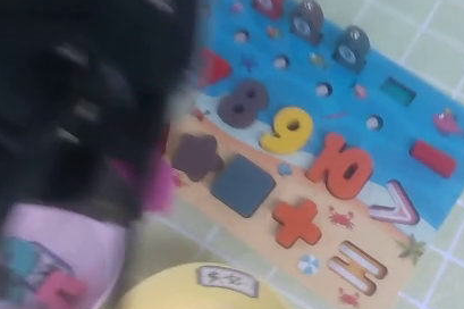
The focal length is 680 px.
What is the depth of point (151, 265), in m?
0.445
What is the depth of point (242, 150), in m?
0.478
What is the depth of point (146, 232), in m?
0.454
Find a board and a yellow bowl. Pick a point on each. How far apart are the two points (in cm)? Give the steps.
Board: at (332, 159), depth ≈ 47.4 cm
Yellow bowl: at (214, 301), depth ≈ 42.3 cm
Gap across the image ≈ 11.2 cm
Depth gap = 47.4 − 42.3 = 5.1 cm
Straight-line distance = √(gap across the image² + depth gap²) = √(11.2² + 5.1²) = 12.3 cm
